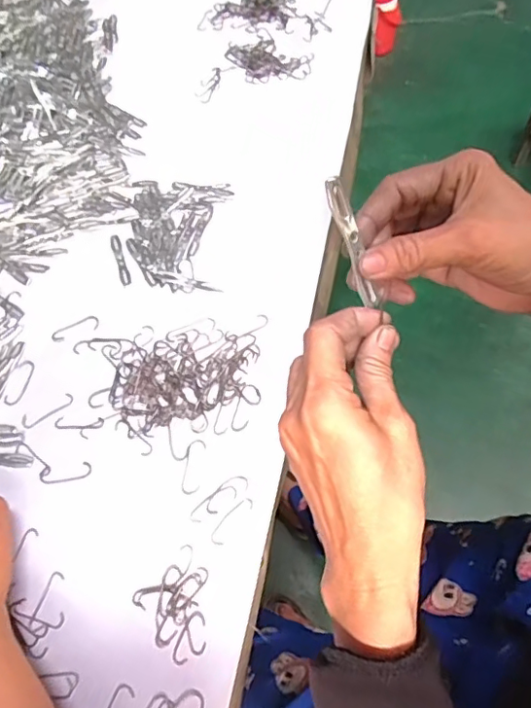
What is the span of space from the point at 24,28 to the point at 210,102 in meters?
0.299

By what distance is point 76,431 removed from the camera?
1.539 ft

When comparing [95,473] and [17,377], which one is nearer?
[95,473]

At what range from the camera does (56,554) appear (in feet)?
1.379

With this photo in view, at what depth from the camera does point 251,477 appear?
434 millimetres

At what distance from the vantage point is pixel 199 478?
0.440m

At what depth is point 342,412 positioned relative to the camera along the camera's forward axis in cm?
24.4

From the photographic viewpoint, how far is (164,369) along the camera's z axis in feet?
1.603

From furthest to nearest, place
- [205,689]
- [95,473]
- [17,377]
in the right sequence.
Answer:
[17,377], [95,473], [205,689]

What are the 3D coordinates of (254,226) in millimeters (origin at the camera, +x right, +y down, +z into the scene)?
(-12, -132, 569)

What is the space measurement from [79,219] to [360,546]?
1.561 ft

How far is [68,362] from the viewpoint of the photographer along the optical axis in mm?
502

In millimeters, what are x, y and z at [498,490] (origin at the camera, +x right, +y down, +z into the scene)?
(516, 303, 1223)

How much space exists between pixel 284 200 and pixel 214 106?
0.562 feet

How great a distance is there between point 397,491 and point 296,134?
0.488 meters

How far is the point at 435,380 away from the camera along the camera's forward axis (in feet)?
4.145

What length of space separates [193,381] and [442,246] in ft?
0.894

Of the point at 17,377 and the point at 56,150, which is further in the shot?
the point at 56,150

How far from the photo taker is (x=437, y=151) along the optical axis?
166.7 cm

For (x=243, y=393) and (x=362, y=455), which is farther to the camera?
(x=243, y=393)

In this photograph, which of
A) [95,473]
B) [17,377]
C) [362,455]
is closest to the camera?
[362,455]

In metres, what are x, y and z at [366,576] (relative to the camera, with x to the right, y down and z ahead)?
(0.044, 0.097, 0.241)

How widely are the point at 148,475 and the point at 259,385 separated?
0.385ft
